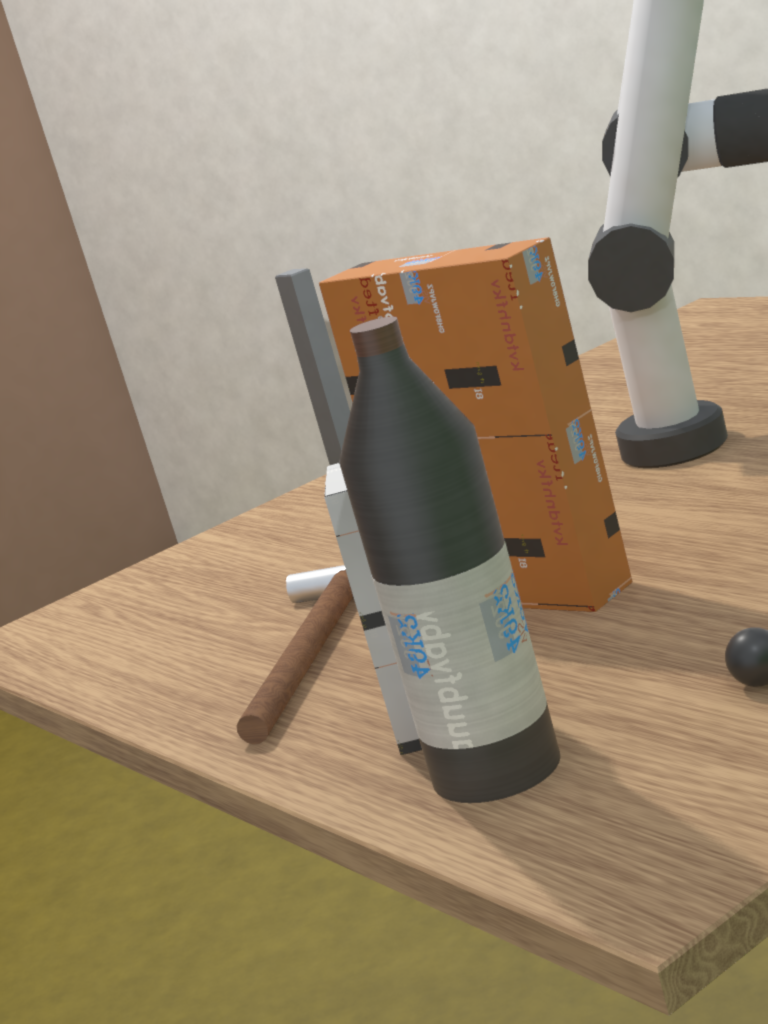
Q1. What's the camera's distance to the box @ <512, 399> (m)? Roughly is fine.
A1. 1.3

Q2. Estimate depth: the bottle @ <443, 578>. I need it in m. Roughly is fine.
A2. 1.0

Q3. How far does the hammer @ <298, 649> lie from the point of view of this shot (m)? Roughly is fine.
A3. 1.3

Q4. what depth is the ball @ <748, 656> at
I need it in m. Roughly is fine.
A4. 1.1

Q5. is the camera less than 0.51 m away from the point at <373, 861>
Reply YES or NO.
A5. NO

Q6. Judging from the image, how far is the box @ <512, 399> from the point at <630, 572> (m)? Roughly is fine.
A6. 0.2

